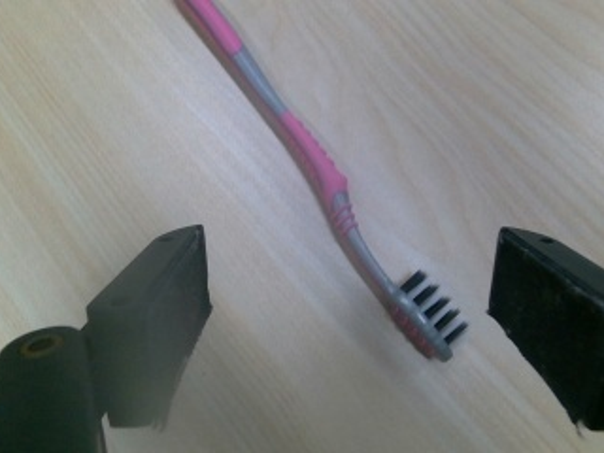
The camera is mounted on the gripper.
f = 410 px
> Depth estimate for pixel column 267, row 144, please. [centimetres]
16.3
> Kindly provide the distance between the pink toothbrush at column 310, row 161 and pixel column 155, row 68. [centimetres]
7.6
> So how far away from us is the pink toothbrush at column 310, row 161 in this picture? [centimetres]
15.1
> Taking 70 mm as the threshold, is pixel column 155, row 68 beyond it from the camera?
yes
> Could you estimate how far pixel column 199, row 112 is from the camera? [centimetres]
16.5
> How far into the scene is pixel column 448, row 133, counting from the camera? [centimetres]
16.7
